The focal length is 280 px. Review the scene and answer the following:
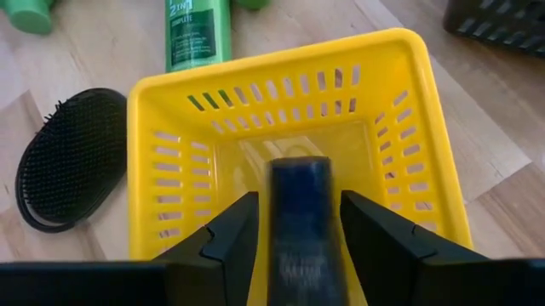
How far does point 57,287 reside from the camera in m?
0.035

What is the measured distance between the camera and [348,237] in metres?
0.097

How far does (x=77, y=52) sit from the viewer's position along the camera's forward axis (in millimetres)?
198

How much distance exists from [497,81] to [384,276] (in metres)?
0.131

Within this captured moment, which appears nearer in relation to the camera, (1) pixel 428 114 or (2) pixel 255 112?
(1) pixel 428 114

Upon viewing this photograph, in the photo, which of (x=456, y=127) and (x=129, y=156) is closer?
(x=129, y=156)

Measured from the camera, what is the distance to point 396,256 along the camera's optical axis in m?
0.066

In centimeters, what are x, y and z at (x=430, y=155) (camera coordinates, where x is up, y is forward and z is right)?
(-0.1, 9.2, 5.1)

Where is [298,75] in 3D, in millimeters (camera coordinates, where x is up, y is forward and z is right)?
(31, 109, 8)

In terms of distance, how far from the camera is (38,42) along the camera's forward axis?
207 mm

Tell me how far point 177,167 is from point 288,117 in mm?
59

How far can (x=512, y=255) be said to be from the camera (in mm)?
129

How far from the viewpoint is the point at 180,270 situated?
0.039 meters

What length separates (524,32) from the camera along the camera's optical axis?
0.124m

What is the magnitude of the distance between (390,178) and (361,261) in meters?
0.056

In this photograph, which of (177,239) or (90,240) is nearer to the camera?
(177,239)

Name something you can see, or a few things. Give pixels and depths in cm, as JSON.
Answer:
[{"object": "yellow basket", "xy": [293, 127], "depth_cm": 15.1}, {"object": "green bottle", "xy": [196, 34], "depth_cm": 15.1}, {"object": "dark navy tube", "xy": [300, 229], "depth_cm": 10.5}]

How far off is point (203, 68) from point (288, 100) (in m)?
0.039
